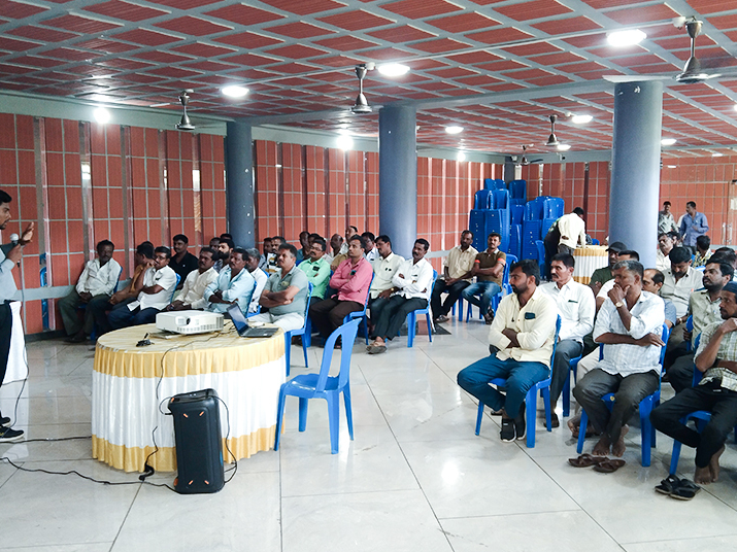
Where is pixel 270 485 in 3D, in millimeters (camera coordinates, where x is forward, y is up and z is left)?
(3982, -1287, 600)

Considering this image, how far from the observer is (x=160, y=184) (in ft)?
33.1

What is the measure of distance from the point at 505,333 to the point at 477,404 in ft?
3.57

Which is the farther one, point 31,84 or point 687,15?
point 31,84

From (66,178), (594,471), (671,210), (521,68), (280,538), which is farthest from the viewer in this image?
(671,210)

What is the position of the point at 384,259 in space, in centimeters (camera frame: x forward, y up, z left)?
(846, 22, -22)

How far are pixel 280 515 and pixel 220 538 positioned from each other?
38cm

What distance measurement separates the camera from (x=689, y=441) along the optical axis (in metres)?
4.02

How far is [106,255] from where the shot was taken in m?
8.77

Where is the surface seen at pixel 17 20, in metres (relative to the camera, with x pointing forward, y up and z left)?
(5.25, 2.05, 2.81)

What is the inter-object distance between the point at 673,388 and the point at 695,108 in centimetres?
582

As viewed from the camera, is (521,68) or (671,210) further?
(671,210)

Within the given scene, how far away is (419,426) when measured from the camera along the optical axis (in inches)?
200

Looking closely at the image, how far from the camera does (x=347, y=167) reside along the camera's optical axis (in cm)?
1372

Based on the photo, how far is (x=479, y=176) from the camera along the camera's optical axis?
718 inches

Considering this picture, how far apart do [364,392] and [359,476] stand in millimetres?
1878

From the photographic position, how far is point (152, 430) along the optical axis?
4.12 m

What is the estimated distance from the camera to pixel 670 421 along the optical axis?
4.03 m

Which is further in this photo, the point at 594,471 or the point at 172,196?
the point at 172,196

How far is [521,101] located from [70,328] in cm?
685

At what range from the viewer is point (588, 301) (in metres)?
5.43

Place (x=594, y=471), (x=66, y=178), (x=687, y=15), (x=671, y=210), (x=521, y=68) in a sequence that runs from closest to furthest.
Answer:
(x=594, y=471) < (x=687, y=15) < (x=521, y=68) < (x=66, y=178) < (x=671, y=210)

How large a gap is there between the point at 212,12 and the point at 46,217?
4.93 meters
